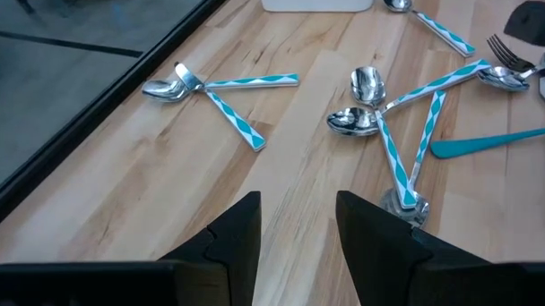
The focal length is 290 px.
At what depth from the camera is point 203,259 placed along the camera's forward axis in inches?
2.32

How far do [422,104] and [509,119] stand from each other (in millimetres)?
79

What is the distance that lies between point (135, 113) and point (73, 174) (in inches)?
4.10

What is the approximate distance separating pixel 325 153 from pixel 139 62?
31.2 centimetres

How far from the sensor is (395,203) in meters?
0.238

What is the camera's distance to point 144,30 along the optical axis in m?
2.255

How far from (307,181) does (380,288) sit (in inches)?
8.09

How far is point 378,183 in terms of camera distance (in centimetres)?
26.4

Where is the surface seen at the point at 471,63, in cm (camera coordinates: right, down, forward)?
(22.4, -10.1, 32.6)

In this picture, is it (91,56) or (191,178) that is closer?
(191,178)

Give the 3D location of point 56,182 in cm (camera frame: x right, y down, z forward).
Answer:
(-24.7, 3.4, 32.8)

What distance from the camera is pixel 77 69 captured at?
6.798ft

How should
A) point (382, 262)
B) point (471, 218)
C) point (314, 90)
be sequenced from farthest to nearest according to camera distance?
1. point (314, 90)
2. point (471, 218)
3. point (382, 262)

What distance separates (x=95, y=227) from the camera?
0.284 m

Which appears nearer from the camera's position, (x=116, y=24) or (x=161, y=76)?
(x=161, y=76)

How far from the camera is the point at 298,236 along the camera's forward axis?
246mm

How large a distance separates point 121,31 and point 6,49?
3.429ft

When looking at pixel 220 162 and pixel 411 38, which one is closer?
pixel 220 162

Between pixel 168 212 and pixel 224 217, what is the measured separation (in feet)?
0.728

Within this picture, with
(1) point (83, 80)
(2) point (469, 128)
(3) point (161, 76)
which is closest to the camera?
(2) point (469, 128)

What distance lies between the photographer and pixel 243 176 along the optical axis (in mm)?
293

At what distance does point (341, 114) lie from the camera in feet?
0.979

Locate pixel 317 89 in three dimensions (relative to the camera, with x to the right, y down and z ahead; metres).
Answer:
(0.055, -0.076, 0.352)
